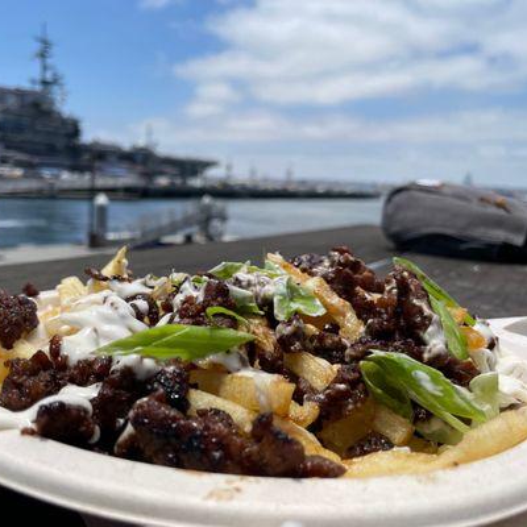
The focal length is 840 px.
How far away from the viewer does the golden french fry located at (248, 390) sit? ~0.231 m
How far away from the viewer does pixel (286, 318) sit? ~0.250 m
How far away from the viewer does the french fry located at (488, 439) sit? ~0.229 m
